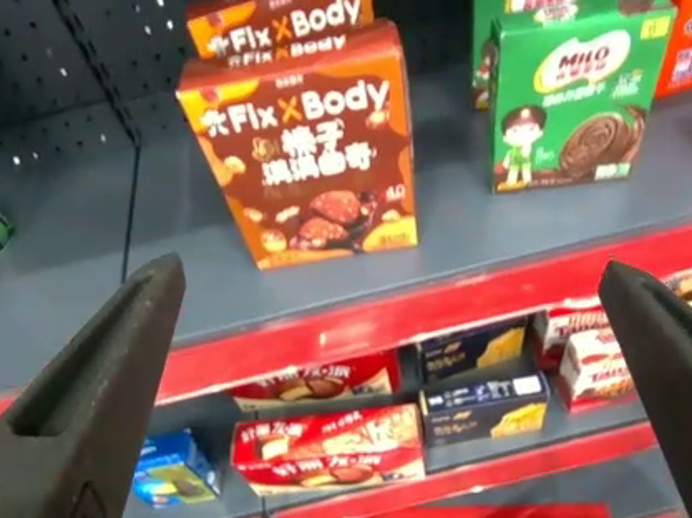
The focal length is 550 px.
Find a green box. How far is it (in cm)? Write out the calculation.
Location: (579, 65)
Endpoints: (493, 92), (653, 92)
Size in the image = 653 - 493 = 160 px
Actual size ~ 11.5 cm
Depth = focal length * actual size / size in the image = 550 * 11.5 / 160 = 39.5 cm
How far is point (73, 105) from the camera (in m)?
0.569
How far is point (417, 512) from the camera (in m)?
1.107
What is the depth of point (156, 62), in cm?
54.6
